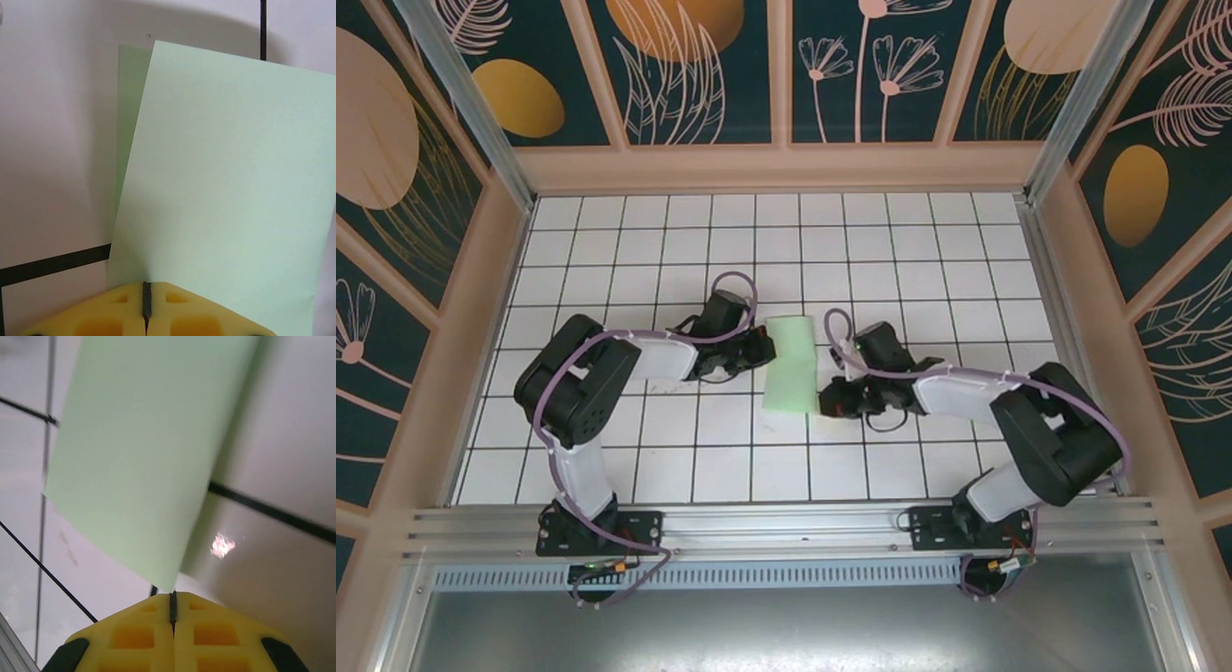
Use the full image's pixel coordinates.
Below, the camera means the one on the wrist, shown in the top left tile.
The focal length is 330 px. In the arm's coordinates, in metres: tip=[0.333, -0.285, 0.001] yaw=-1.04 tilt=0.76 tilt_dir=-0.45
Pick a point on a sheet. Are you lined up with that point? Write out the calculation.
Sheet: at (234, 193)
Where the gripper would land if it went straight down: (143, 296)
Offset right in the picture ≈ 0.022 m
Offset up in the picture ≈ 0.030 m
Picture right, in the arm's axes = (cos(yaw), sin(yaw)) = (cos(-1.04), sin(-1.04)) = (0.506, -0.862)
Picture up, in the arm's axes = (-sin(yaw), cos(yaw)) = (0.862, 0.506)
Move = offset right × picture right + offset up × picture up = 0.022 × (0.506, -0.862) + 0.030 × (0.862, 0.506) = (0.037, -0.004) m
Goal = tip + move = (0.333, -0.285) + (0.037, -0.004) = (0.370, -0.289) m
Length of the move = √(0.037² + (-0.004)²) = 0.037 m
Lined up (within 0.02 m)? 0.037 ≥ 0.02, so no
